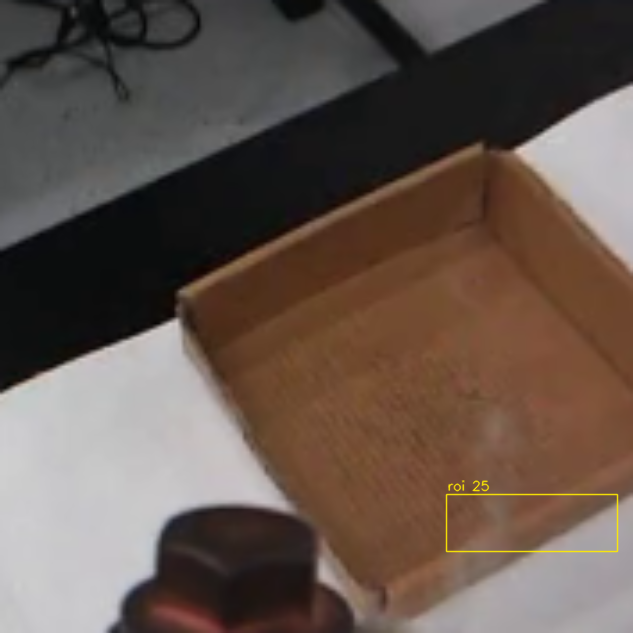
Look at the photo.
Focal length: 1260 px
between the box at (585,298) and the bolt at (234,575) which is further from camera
The box
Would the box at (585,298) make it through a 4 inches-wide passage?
No
